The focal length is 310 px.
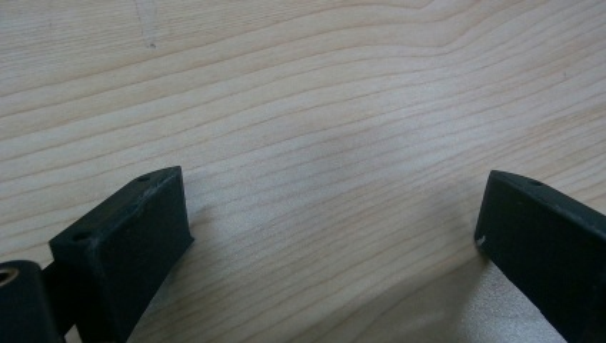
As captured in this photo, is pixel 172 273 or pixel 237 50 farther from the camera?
pixel 237 50

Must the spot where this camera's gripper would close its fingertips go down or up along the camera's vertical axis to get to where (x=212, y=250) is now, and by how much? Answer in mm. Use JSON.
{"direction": "down", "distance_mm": 17}

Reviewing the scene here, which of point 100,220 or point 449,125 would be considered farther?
point 449,125

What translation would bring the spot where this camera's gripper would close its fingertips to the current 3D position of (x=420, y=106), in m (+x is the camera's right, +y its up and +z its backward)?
(0.036, 0.033, -0.006)

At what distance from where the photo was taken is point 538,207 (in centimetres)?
6.8

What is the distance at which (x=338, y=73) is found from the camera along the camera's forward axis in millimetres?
126

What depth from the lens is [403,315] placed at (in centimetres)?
8.9

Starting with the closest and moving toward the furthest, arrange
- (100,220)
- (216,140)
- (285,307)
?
(100,220)
(285,307)
(216,140)

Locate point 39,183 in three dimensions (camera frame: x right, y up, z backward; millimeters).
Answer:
(-90, -4, -105)

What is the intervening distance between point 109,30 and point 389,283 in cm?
15.3

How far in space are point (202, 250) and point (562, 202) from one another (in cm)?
9.4

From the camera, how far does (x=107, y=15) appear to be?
0.460 feet

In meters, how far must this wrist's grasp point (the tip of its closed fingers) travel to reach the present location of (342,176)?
0.01

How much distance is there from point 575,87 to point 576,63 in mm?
14

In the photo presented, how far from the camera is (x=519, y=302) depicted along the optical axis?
9.1 cm

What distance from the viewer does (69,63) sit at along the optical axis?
12.8cm

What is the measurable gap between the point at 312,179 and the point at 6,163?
4.24 inches

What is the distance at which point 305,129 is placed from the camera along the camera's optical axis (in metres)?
0.12

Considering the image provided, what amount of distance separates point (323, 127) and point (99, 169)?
8.1 cm

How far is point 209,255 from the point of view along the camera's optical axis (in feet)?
0.31

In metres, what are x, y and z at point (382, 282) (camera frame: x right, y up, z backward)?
(0.024, -0.033, -0.093)

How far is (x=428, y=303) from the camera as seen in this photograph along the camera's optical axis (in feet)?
0.30

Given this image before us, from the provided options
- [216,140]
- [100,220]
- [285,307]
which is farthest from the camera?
[216,140]

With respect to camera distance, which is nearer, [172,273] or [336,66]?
[172,273]

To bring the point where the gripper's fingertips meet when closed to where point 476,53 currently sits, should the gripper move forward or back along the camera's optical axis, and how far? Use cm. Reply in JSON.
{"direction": "forward", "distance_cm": 1.8}

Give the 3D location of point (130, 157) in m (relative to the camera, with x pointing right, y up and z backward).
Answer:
(-0.061, 0.005, -0.110)

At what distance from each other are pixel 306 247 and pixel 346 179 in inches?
1.07
